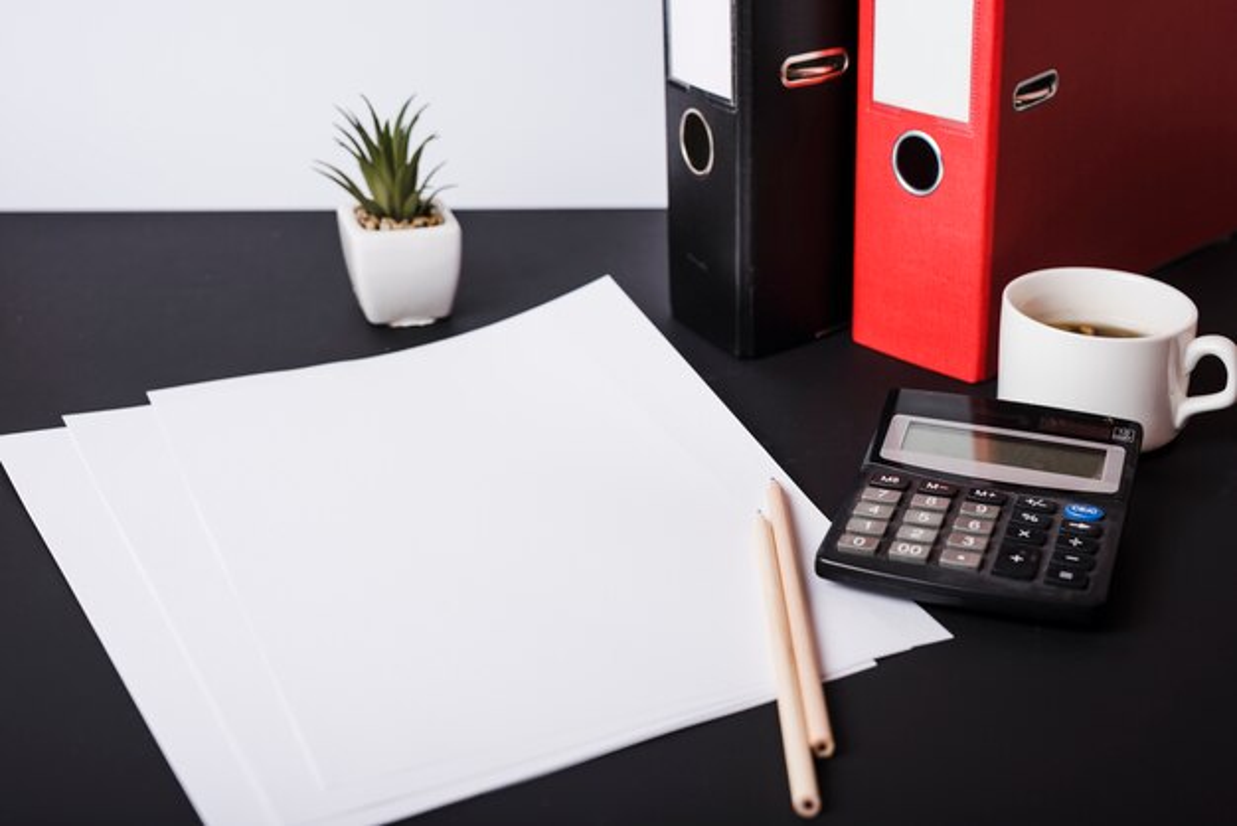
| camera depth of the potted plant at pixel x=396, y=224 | 121.6 cm. |
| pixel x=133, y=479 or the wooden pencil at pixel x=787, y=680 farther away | Pixel x=133, y=479. |
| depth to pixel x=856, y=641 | 94.6 cm. |
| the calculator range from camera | 98.8 cm. |
